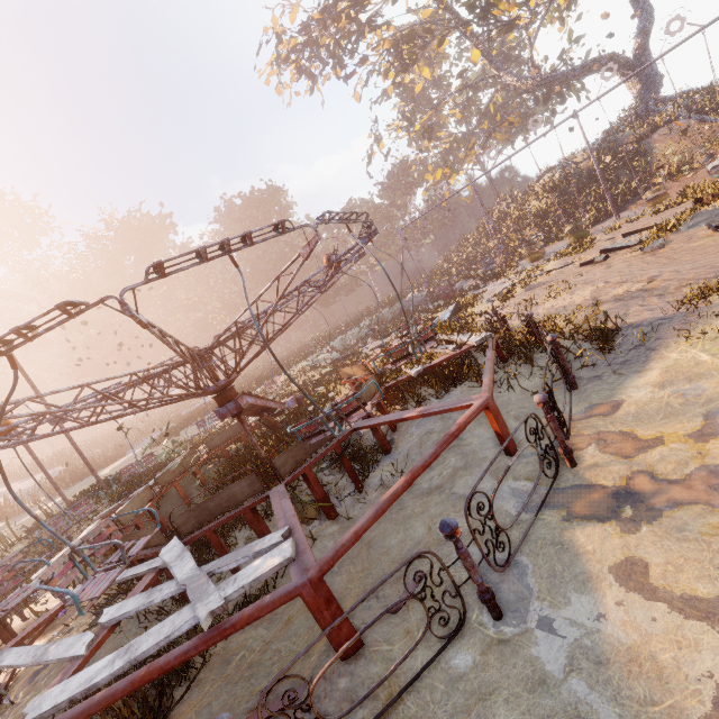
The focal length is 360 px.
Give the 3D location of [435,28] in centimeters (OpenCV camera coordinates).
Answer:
(993, -4334, 4709)

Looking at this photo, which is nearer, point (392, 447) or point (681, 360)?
point (681, 360)

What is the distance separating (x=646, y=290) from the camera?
7.53 metres

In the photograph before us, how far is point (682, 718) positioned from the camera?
201 centimetres

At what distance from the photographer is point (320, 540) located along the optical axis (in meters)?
6.09

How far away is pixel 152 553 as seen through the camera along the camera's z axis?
5926mm

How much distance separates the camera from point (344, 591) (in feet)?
15.4

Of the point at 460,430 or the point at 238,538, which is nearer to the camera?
the point at 460,430

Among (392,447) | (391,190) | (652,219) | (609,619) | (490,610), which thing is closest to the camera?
(609,619)

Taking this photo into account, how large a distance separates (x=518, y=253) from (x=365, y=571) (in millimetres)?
27206

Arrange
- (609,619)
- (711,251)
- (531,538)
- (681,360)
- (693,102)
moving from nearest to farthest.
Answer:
(609,619) < (531,538) < (681,360) < (711,251) < (693,102)

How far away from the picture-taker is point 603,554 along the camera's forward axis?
3096 mm

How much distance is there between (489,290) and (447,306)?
7.94 ft

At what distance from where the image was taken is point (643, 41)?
26516 millimetres

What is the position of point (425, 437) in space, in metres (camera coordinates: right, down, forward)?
(1.21, 1.44, 6.64)

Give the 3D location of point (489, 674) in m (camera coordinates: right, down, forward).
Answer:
(0.97, 2.36, 2.70)

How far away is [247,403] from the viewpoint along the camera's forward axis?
895 cm

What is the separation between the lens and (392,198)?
2322 inches

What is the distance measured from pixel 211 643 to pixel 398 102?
2512 inches

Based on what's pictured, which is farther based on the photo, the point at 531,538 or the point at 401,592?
the point at 401,592

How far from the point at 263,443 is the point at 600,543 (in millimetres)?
9632

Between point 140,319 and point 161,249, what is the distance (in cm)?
8055

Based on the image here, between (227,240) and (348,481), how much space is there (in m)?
4.87
